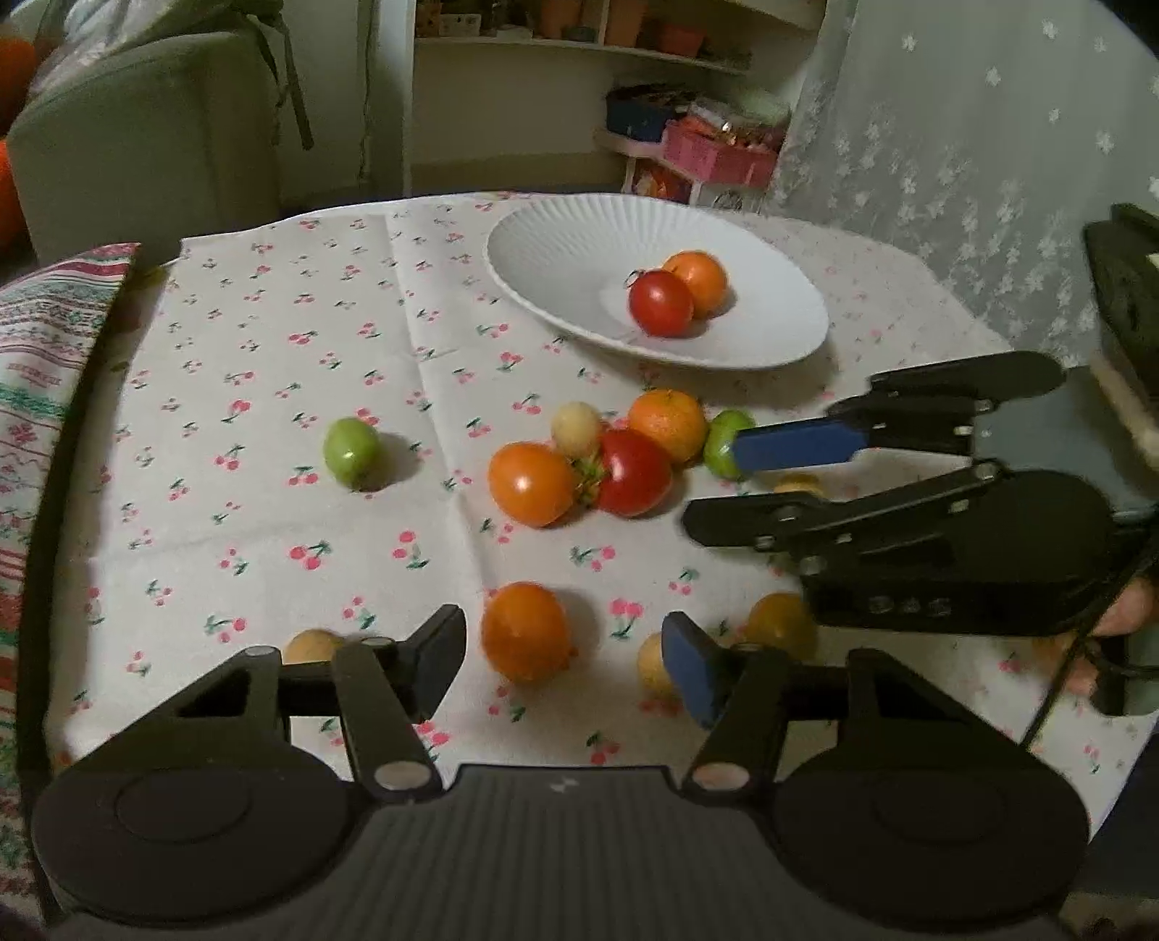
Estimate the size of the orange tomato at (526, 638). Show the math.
Physical size ≈ 3.5 cm
Opposite edges: (508, 584), (541, 683)
Size in the image = sqrt((541 - 508)^2 + (683 - 584)^2) = 104 px
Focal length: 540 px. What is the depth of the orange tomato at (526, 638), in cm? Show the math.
Distance from the camera = focal length * physical size / size in the image = 540 * 3.5 / 104 = 18.2 cm
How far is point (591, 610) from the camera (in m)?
0.201
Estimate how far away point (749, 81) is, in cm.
106.3
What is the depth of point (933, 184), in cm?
69.3
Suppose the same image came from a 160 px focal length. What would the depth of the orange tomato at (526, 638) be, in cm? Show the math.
Distance from the camera = focal length * physical size / size in the image = 160 * 3.5 / 104 = 5.4 cm
